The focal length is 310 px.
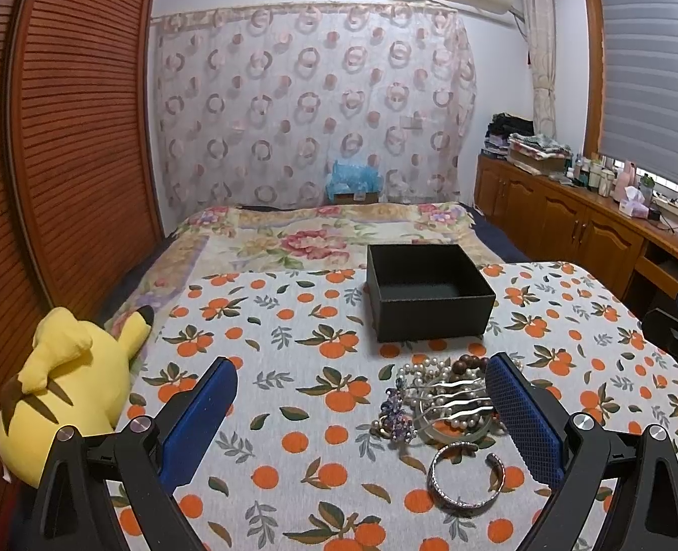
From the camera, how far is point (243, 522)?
161mm

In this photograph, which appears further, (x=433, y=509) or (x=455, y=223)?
(x=455, y=223)

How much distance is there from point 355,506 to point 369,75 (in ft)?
7.335

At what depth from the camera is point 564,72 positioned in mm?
1376

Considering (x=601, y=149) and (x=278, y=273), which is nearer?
(x=278, y=273)

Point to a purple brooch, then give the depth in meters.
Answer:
(398, 412), 0.234 meters

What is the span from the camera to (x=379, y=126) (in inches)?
78.35

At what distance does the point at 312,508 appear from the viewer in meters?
0.176

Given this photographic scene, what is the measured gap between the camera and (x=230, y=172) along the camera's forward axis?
2026 millimetres

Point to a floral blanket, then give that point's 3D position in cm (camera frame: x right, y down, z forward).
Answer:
[322,236], at (-6.8, -16.3, 128.4)

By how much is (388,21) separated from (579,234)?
1826mm

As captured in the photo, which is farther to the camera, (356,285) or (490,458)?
(356,285)

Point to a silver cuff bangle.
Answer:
(463, 477)

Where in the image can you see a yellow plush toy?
(68, 387)

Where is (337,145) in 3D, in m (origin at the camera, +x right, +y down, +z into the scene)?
(-0.021, -0.911, 2.037)

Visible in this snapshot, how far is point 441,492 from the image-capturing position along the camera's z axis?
0.585 feet

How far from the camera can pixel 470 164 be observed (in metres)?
2.153

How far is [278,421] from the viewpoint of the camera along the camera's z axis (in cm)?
24.3

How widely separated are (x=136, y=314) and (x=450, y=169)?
2161mm

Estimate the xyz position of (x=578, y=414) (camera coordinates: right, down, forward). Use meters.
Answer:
(0.065, 0.039, 0.060)

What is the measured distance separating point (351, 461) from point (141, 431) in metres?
0.192
